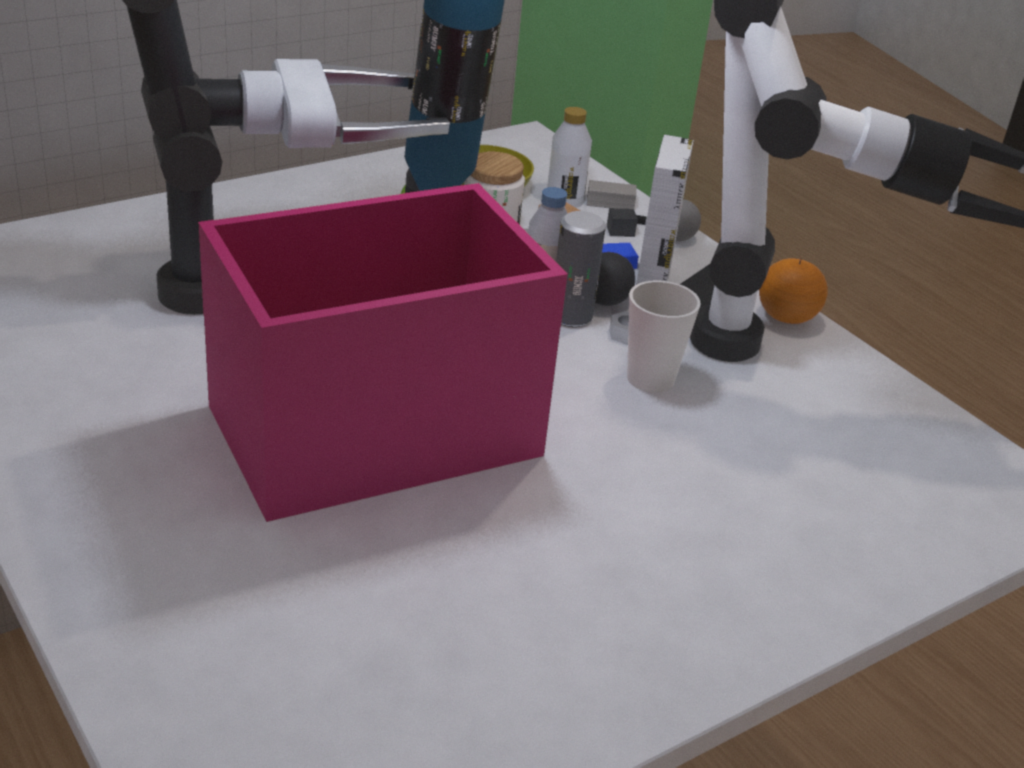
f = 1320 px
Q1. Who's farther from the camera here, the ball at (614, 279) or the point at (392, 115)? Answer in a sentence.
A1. Of the ball at (614, 279) and the point at (392, 115), the one farther from the camera is the point at (392, 115).

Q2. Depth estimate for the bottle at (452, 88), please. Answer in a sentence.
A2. Seen from the camera, the bottle at (452, 88) lies at a depth of 148 centimeters.

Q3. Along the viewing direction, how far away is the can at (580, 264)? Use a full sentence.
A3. The distance from the camera to the can at (580, 264) comes out to 154 centimeters.

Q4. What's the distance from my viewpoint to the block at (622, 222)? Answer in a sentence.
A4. The image puts the block at (622, 222) at a depth of 178 centimeters.

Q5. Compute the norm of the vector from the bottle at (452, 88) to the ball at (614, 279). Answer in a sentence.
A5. Taking depth into account, the bottle at (452, 88) and the ball at (614, 279) are 30 centimeters apart.

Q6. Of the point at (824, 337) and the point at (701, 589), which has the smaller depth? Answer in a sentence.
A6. In this photo, of the point at (824, 337) and the point at (701, 589), the one closer to the camera is the point at (701, 589).

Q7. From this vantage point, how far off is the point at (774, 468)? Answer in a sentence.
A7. The camera sees the point at (774, 468) at a depth of 140 centimeters.

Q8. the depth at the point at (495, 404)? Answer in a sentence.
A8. The point at (495, 404) has a depth from the camera of 131 centimeters.

